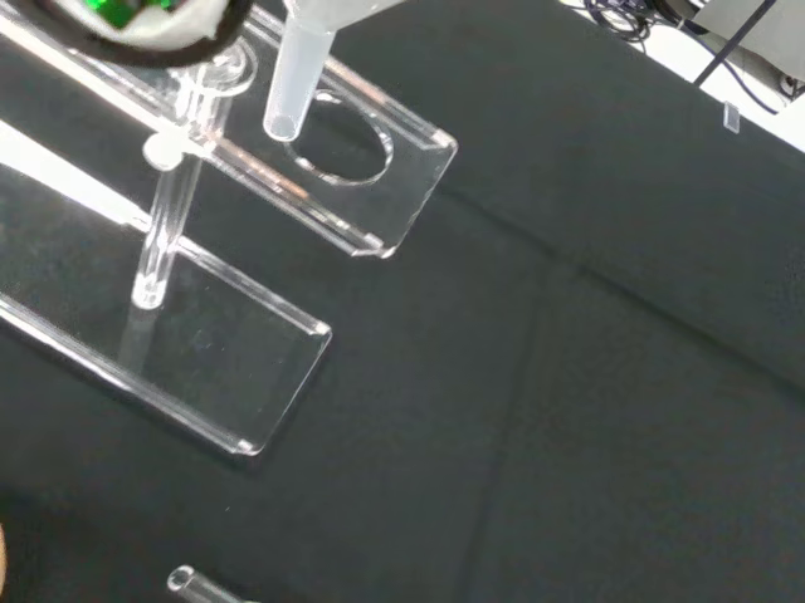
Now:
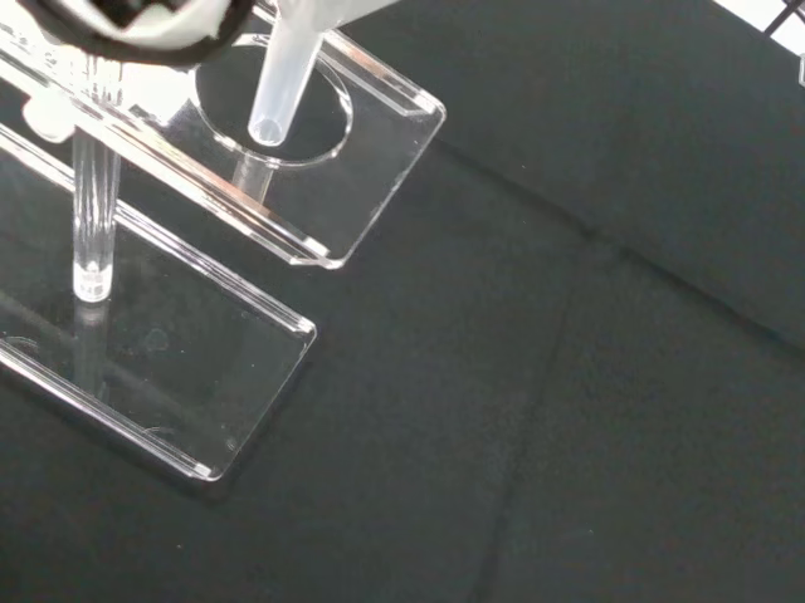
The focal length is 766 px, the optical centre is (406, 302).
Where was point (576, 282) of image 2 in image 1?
[543, 294]
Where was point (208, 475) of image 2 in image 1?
[249, 450]
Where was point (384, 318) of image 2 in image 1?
[385, 323]
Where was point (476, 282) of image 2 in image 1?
[460, 293]
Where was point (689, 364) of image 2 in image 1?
[640, 362]
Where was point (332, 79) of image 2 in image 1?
[372, 122]
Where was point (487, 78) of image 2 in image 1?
[460, 124]
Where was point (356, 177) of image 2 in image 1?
[396, 193]
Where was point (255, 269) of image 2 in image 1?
[277, 283]
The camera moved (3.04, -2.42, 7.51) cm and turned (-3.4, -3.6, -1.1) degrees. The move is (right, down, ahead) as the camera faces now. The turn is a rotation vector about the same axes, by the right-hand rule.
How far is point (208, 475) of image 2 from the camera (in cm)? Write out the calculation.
Same point in image 1: (249, 450)
Lens distortion: small
Corrected for the turn = (249, 450) rotated by (3.4, 3.6, 1.1) degrees = (298, 399)
Disparity in x = 298 - 208 = 90 px
Pixels from centre = 298 - 406 = -108 px
Depth = (focal length * move right - pixels from centre * move ahead) / disparity = (766 * 3.04 - (-108) * 7.51) / 90 = (2328.64 - (-811.08)) / 90 = 3139.72 / 90 = 34.9 cm
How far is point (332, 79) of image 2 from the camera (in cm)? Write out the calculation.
Same point in image 1: (372, 122)
Lens distortion: small
Corrected for the turn = (372, 122) rotated by (3.4, 3.6, 1.1) degrees = (424, 73)
Disparity in x = 424 - 332 = 92 px
Pixels from centre = 424 - 406 = 18 px
Depth = (focal length * move right - pixels from centre * move ahead) / disparity = (766 * 3.04 - 18 * 7.51) / 92 = (2328.64 - 135.18) / 92 = 2193.46 / 92 = 23.8 cm
